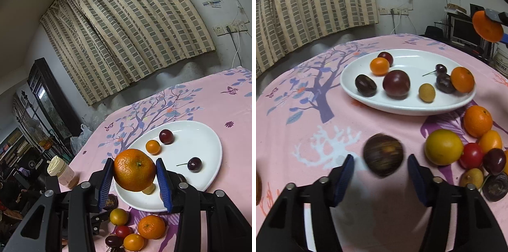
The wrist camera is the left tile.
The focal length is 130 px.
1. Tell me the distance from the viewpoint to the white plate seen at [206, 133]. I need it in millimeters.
250
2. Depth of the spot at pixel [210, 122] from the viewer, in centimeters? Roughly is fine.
30
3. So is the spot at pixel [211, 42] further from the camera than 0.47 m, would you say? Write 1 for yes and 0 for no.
1
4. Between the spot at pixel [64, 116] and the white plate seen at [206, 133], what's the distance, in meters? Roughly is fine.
1.70
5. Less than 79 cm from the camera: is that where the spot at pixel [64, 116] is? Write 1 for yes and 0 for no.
0
